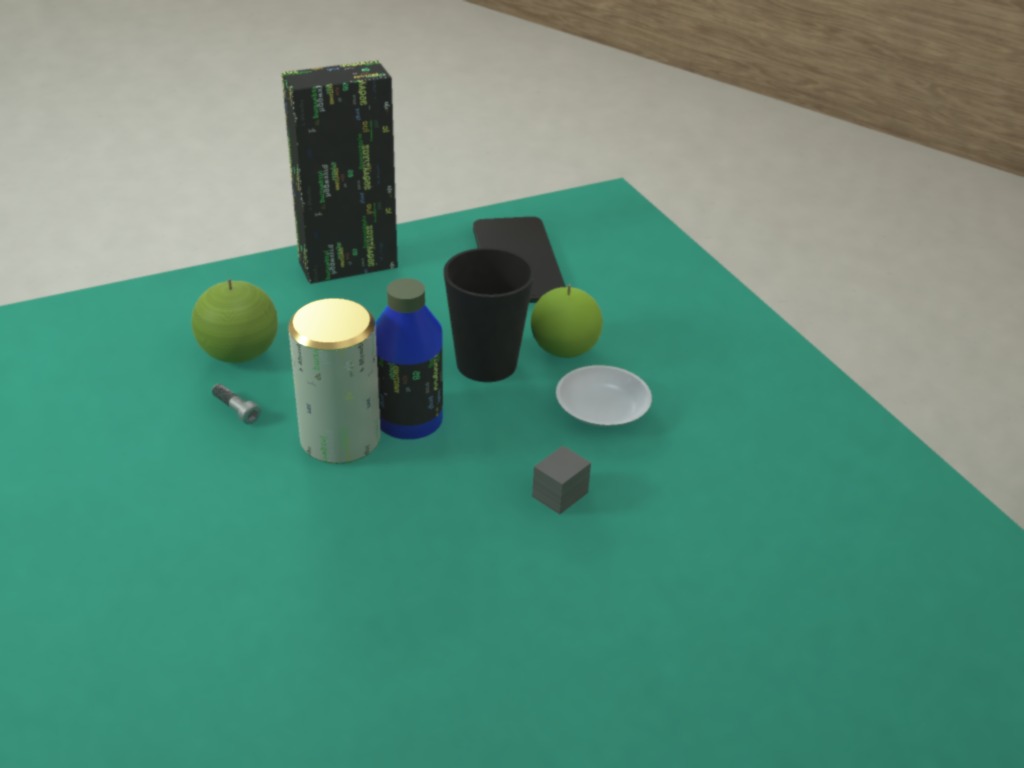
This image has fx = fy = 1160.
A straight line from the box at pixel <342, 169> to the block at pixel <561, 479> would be 39cm long.
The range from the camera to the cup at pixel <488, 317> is 98cm.
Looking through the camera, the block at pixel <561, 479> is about 89cm away.
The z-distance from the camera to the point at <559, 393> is 100cm.
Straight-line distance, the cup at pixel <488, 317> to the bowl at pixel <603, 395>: 13cm.
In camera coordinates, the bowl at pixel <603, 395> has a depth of 102cm.
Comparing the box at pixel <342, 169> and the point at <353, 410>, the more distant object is the box at pixel <342, 169>.
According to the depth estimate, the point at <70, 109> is 336cm from the camera.
